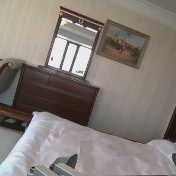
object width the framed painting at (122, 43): 0.8m
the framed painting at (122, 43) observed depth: 3.6m
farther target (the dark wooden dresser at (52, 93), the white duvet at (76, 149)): the dark wooden dresser
